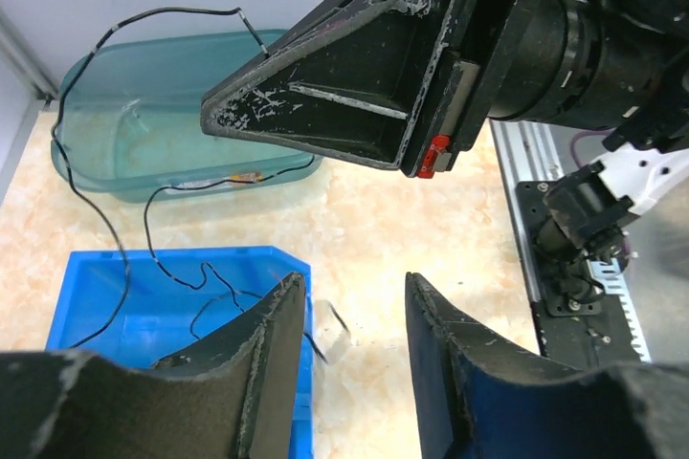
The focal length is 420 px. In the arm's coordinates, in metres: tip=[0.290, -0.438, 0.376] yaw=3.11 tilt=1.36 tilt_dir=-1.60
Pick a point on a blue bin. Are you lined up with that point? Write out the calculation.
Blue bin: at (145, 335)
Spot straight below the gripper: (360, 397)
Offset right in the picture ~ -0.254 m
Offset up in the picture ~ 0.065 m
Picture right, in the arm's axes = (cos(yaw), sin(yaw)) = (cos(3.11), sin(3.11)) = (-1.000, 0.032)
Picture up, in the arm's axes = (-sin(yaw), cos(yaw)) = (-0.032, -1.000)
Move = offset right * picture right + offset up * picture up = -0.254 * (-1.000, 0.032) + 0.065 * (-0.032, -1.000) = (0.252, -0.073) m
Goal = tip + move = (0.290, -0.438) + (0.252, -0.073) = (0.542, -0.511) m
Distance to move = sqrt(0.252**2 + (-0.073)**2) = 0.262 m
Lined up (within 0.02 m)? 0.262 >= 0.02, so no
